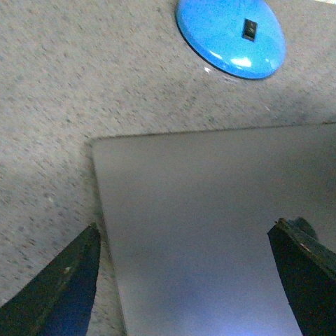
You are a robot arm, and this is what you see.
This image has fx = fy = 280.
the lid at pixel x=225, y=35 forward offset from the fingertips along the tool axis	235 millimeters
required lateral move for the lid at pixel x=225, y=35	right
